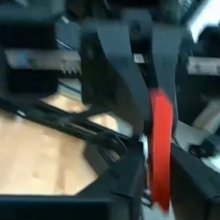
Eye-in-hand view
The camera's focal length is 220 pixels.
Q: Between point (144, 88) and the red block at (162, 183), which is at greater depth?
(a) the red block at (162, 183)
(b) point (144, 88)
A: (b) point (144, 88)
Q: Between point (172, 68) and point (185, 61), which is at greater depth?
(a) point (172, 68)
(b) point (185, 61)
A: (b) point (185, 61)
Q: Between point (149, 100) and point (71, 59), which is at greater depth?
(a) point (149, 100)
(b) point (71, 59)
A: (b) point (71, 59)
Q: Between point (129, 203) and point (8, 71), which is at greater depth?
(a) point (129, 203)
(b) point (8, 71)
A: (b) point (8, 71)
Q: How much distance lies between point (71, 59) and the red block at (162, 183), point to point?
(a) 105.3 cm
(b) 23.1 cm
(c) 10.8 cm
(d) 49.4 cm
A: (c) 10.8 cm
Q: How far from point (129, 203) is point (185, 61)?
(a) 14.0 cm
(b) 9.1 cm
A: (a) 14.0 cm
